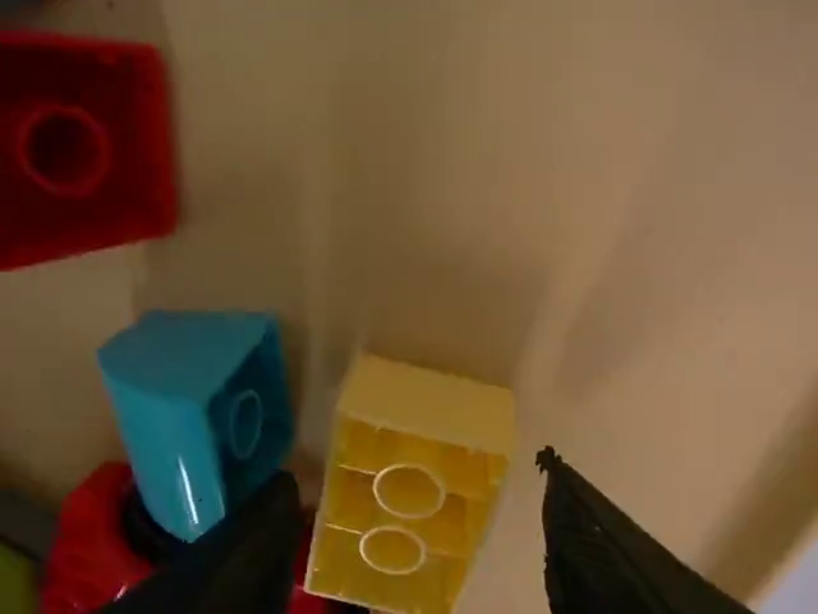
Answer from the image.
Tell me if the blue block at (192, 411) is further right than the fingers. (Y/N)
N.
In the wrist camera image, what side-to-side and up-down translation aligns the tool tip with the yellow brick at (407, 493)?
0.003 m left and 0.001 m up.
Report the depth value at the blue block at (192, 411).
~0.081 m.
